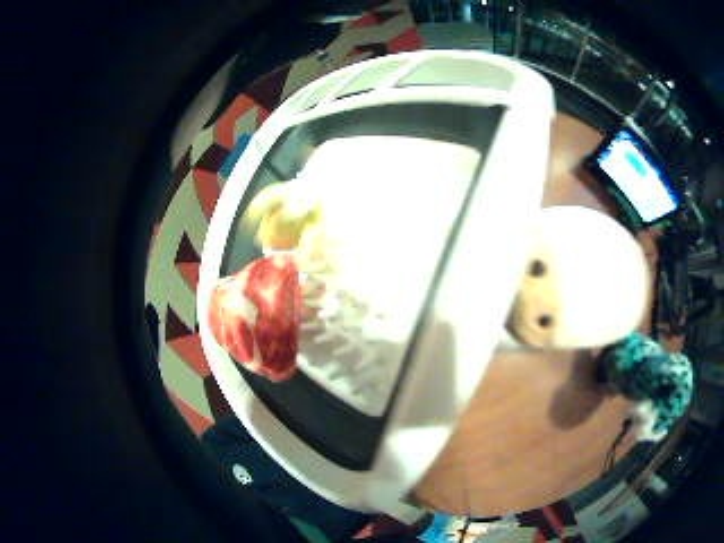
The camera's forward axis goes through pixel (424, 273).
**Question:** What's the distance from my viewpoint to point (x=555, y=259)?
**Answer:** ~8.9 centimetres

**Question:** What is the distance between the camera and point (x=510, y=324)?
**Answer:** ~11.1 centimetres

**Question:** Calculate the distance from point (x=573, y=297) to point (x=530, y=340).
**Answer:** ~3.9 centimetres

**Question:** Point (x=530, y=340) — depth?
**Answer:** ~10.2 centimetres

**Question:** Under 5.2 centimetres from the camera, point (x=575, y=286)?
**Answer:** No

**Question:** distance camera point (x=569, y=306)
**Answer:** ~8.2 centimetres

